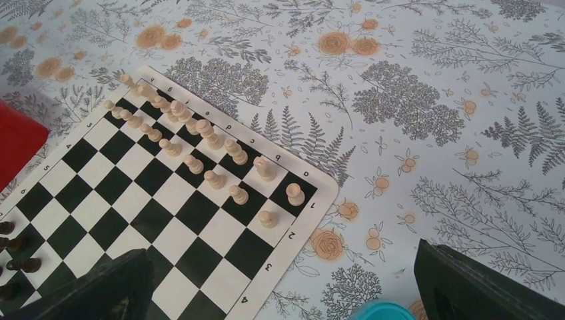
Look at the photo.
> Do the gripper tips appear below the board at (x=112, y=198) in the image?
Yes.
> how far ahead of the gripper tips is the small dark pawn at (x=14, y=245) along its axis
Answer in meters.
0.169 meters in the pointing direction.
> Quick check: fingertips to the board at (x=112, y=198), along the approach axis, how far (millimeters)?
That'd be 206 millimeters.
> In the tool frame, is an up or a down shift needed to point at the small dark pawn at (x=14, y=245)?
Move down.
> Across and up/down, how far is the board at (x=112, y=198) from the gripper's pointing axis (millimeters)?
You'd move 208 millimeters left and 109 millimeters down.
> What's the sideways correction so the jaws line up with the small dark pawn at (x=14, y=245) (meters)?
Should be 0.310 meters left.
